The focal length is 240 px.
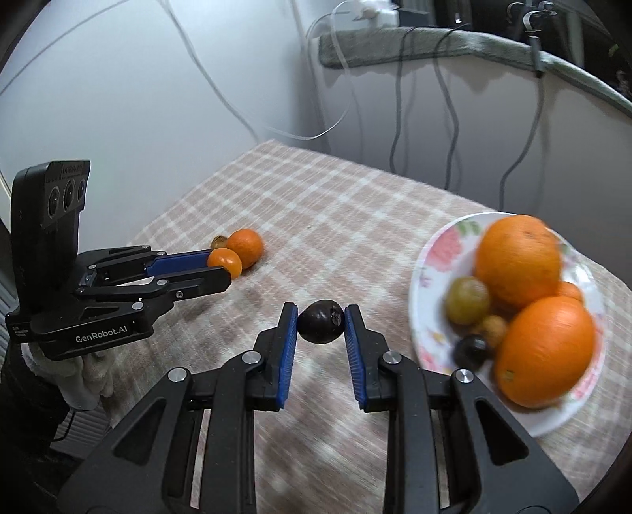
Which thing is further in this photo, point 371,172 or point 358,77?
point 358,77

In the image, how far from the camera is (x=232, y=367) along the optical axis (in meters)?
0.07

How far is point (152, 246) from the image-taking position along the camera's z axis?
29.0cm

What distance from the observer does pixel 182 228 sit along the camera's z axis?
0.994 feet

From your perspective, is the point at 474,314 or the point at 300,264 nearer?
the point at 474,314

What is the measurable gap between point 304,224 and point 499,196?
37.0 cm

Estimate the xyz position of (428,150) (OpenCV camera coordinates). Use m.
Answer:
(0.212, -0.193, 0.407)

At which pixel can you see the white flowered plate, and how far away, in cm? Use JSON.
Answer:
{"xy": [442, 253], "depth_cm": 16.4}

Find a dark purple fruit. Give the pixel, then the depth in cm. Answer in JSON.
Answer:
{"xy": [321, 320], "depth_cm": 11.0}

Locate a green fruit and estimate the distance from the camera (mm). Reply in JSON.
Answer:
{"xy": [468, 301], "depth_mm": 126}

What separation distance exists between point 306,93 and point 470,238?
48.6 cm

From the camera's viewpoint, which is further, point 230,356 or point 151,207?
point 151,207

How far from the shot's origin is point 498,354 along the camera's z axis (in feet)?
0.33

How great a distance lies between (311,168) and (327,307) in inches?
10.37

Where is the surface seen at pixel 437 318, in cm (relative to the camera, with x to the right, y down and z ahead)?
(7.7, 4.4, 13.9)

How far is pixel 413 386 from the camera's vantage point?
0.204 ft

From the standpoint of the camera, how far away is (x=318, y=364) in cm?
15.7

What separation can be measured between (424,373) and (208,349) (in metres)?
0.17

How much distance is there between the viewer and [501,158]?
0.30 meters

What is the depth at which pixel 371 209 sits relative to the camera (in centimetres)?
25.3
